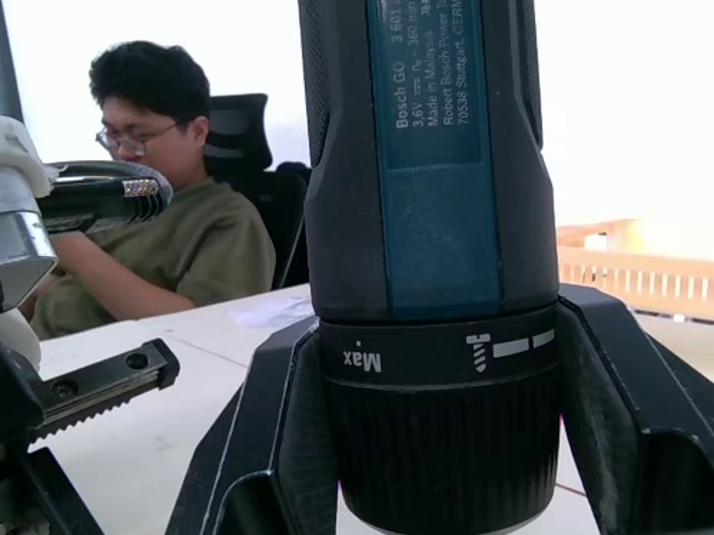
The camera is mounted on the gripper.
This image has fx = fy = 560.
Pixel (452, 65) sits 7.1 centimetres from the camera.
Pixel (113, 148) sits 103.7 centimetres from the camera.
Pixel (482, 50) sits 7.1 centimetres from the camera.
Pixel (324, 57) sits 7.6 centimetres from the camera.
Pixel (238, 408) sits 7.1 centimetres from the camera.
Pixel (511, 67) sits 7.2 centimetres from the camera.
